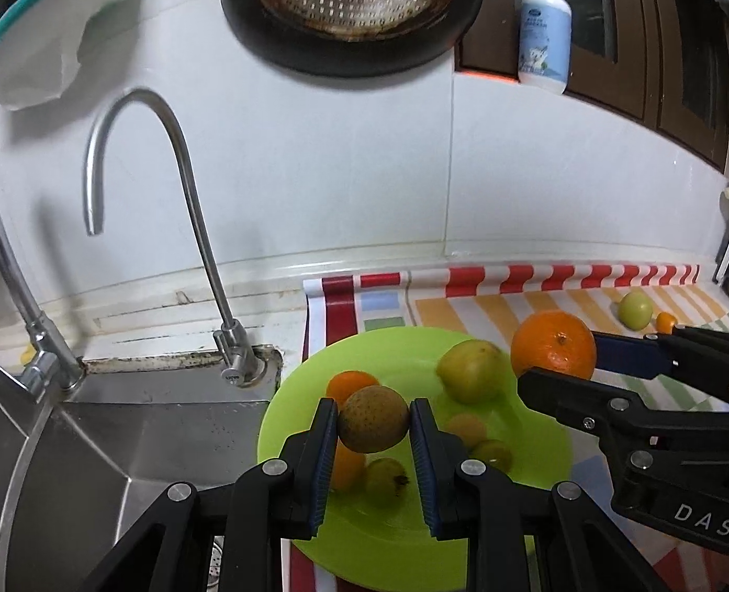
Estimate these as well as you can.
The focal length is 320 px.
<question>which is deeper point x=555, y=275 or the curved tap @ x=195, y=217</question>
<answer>point x=555, y=275</answer>
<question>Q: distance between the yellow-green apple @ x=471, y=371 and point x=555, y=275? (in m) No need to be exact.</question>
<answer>0.23 m</answer>
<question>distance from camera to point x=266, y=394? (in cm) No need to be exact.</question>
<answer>28 cm</answer>
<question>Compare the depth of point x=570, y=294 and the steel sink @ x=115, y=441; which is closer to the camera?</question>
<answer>the steel sink @ x=115, y=441</answer>
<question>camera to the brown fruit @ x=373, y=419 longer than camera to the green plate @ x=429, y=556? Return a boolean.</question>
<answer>false</answer>
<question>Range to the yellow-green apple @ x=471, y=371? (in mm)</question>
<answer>209 mm</answer>
